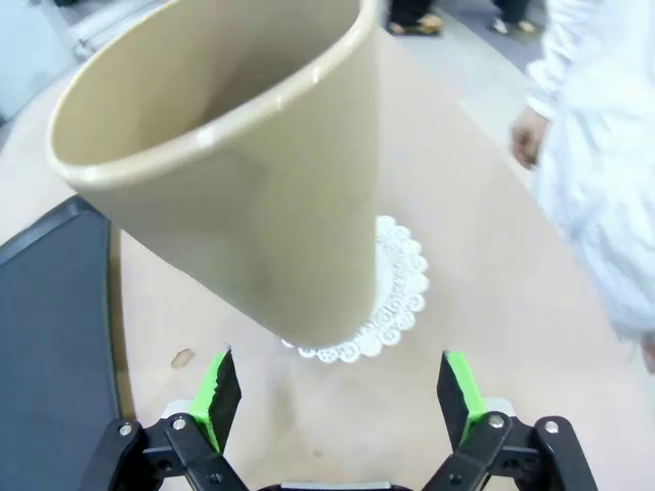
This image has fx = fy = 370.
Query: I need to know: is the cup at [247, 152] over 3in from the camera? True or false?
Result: false
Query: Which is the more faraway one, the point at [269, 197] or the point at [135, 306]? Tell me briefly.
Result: I'd go with the point at [135, 306].
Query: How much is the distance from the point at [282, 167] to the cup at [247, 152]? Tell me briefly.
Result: They're about 0.3in apart.
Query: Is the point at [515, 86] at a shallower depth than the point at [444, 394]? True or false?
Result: false
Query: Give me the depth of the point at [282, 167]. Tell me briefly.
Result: Close to 2.6in.
